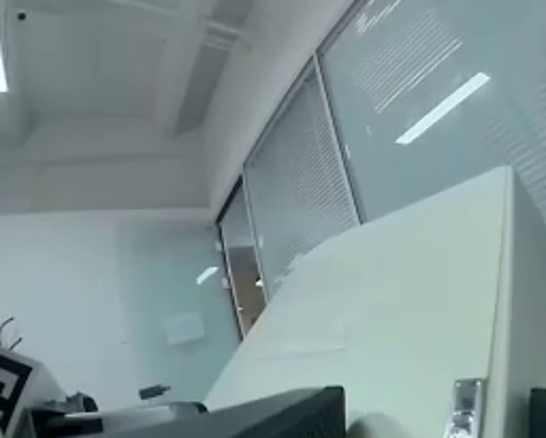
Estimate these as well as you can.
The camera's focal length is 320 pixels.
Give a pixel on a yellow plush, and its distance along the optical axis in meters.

No yellow plush in this image

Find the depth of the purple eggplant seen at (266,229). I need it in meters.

Not in the image

